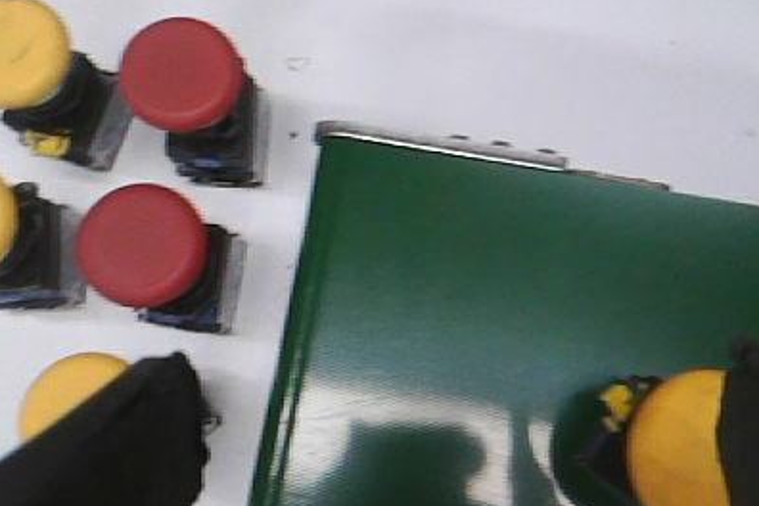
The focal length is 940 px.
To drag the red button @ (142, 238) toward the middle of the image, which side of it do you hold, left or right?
right
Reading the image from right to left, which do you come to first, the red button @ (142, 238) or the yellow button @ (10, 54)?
the red button
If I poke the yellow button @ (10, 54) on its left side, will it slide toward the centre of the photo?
yes
